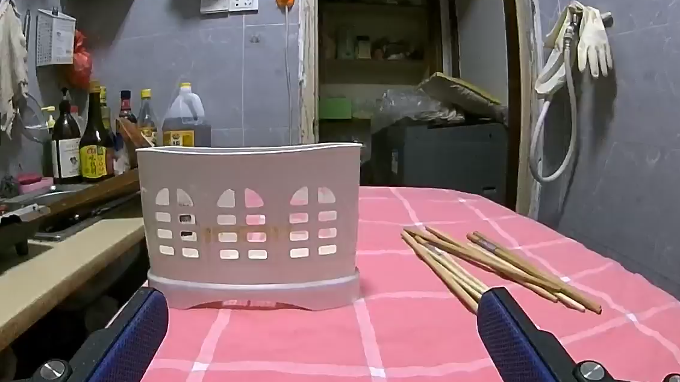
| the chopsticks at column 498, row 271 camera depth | 33.4 centimeters |
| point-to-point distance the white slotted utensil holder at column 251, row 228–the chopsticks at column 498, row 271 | 24.5 centimeters |
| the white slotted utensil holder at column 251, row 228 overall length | 17.4 centimeters |
